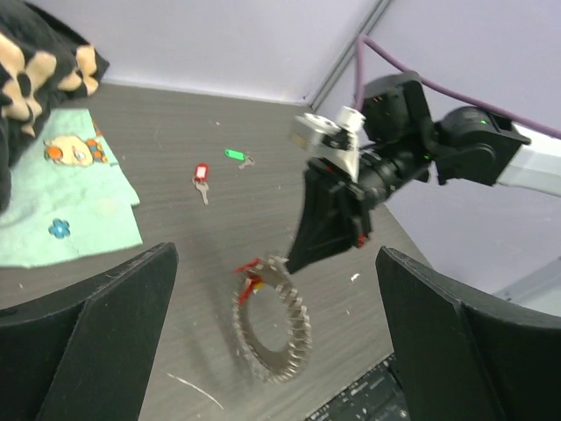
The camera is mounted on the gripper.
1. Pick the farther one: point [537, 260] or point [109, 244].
Point [537, 260]
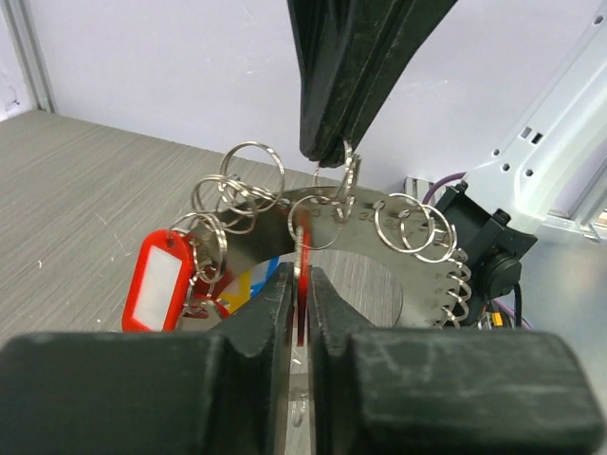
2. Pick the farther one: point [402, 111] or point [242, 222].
Point [402, 111]
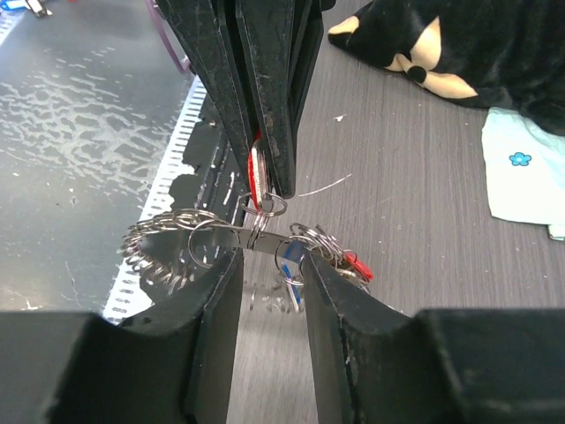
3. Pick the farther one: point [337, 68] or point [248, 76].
Point [337, 68]
